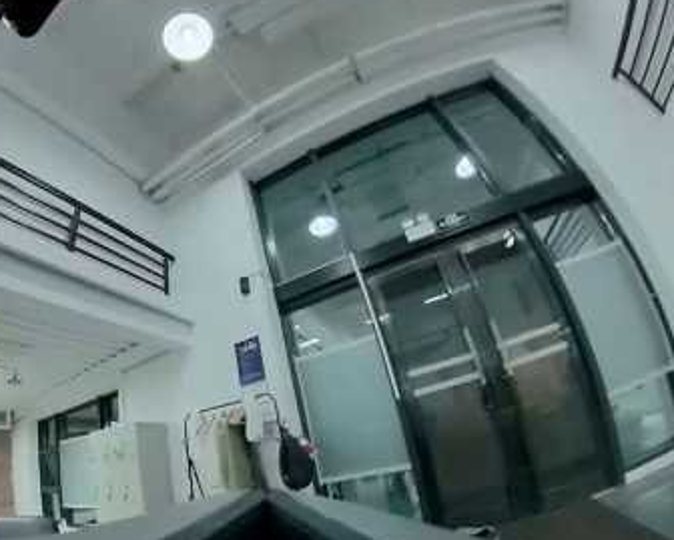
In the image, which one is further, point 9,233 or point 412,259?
point 412,259

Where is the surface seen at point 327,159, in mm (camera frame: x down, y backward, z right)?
(-1418, -3974, -86)

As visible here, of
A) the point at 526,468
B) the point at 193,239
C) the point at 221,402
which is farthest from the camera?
the point at 193,239

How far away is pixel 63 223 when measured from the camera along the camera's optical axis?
220.5cm

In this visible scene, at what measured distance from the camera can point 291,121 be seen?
3867 mm

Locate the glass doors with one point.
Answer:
[500, 374]

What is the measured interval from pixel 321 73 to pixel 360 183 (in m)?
1.361

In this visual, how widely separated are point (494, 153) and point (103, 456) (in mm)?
5422

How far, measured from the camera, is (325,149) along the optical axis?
4.008 metres

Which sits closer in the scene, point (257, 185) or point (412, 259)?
point (412, 259)

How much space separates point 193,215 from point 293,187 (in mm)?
1376

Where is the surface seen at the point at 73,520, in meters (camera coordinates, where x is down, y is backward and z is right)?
(4.087, -2.683, -4.346)

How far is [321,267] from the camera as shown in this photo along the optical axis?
3180 mm

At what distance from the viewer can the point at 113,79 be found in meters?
2.929

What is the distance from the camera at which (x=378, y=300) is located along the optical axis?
9.593ft

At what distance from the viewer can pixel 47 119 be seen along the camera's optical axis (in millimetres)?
2489

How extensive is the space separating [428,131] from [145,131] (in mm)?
3683

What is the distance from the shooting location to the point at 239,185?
3756 millimetres
